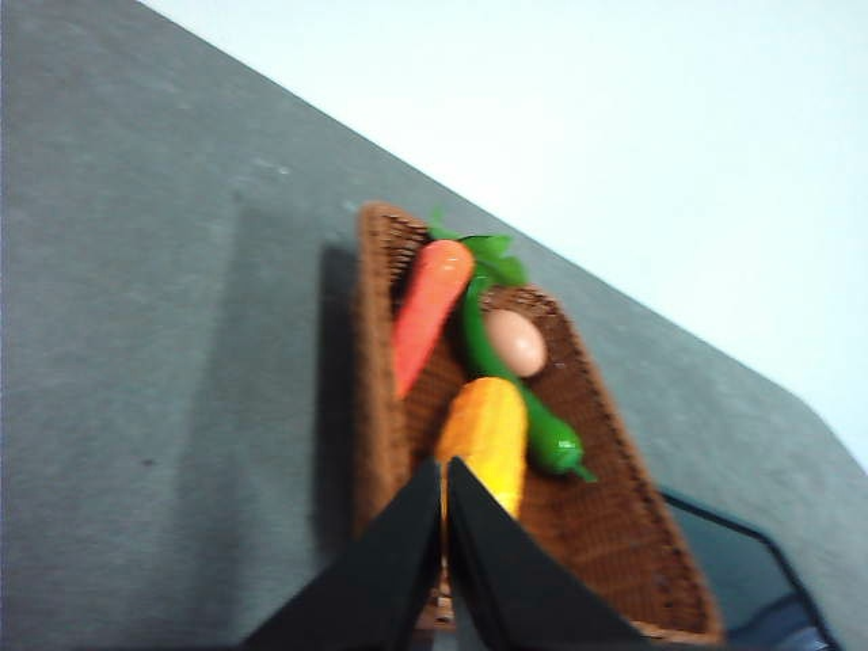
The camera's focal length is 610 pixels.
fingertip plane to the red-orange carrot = 10.2 inches
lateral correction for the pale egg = 2.0 inches right
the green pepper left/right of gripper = right
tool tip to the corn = 7.4 inches
